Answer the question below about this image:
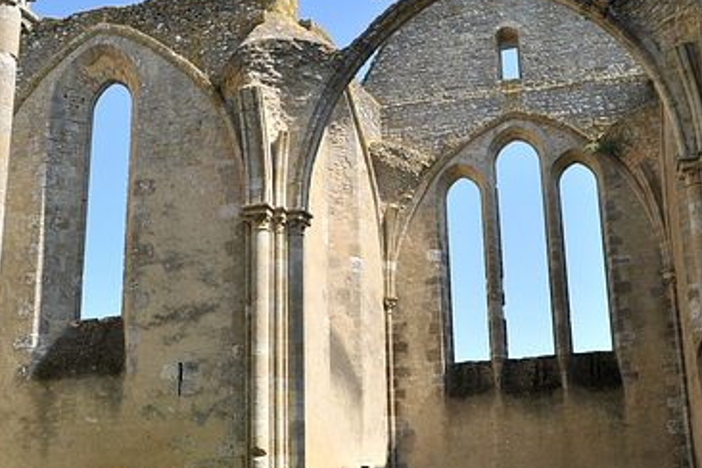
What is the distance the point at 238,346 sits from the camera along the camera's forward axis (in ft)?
33.9

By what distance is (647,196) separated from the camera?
44.7 ft

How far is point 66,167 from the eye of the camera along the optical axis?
1222cm

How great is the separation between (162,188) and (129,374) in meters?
2.54

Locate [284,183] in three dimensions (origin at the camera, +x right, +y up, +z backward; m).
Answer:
(-0.85, 0.64, -10.81)

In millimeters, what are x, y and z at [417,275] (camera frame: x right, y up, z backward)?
(1157, -725, -14597)

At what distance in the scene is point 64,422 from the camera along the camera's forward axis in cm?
1071

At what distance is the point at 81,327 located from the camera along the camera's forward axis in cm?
1142

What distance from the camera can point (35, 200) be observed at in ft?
39.1

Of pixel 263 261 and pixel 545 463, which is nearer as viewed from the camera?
pixel 263 261

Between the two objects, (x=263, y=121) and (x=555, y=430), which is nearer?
(x=263, y=121)

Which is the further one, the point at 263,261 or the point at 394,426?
the point at 394,426

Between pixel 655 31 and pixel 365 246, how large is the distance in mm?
5620

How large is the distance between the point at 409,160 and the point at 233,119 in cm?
466

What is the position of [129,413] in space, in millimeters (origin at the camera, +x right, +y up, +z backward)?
(-2806, -2274, -10538)

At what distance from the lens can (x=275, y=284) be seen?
10315mm

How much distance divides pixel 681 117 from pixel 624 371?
534 cm

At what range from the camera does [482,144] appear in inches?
594

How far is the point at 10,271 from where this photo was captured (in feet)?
38.0

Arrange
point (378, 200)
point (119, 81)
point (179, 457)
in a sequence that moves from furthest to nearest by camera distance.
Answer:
point (378, 200), point (119, 81), point (179, 457)

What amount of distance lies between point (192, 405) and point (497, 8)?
9.73 meters

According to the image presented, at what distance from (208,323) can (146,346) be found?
90cm

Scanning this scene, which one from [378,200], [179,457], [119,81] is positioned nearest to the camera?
[179,457]
